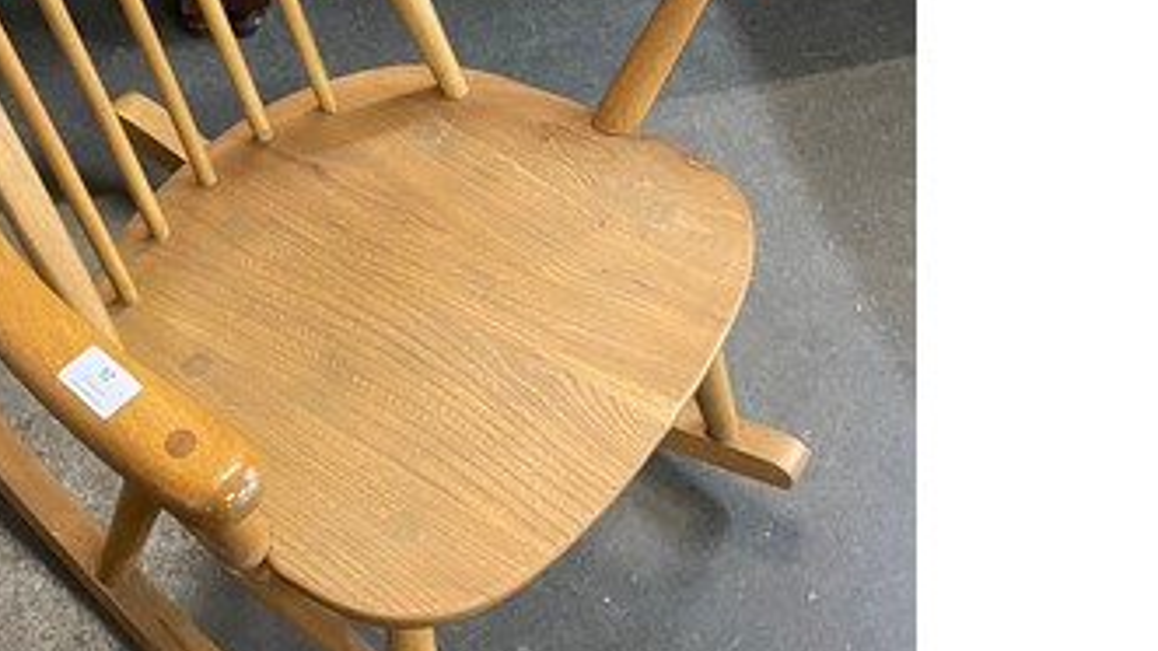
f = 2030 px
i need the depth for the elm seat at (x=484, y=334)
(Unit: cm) 125.7 centimetres
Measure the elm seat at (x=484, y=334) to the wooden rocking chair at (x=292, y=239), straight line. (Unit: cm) 14.7 centimetres
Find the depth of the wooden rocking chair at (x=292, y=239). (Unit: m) 1.322 metres
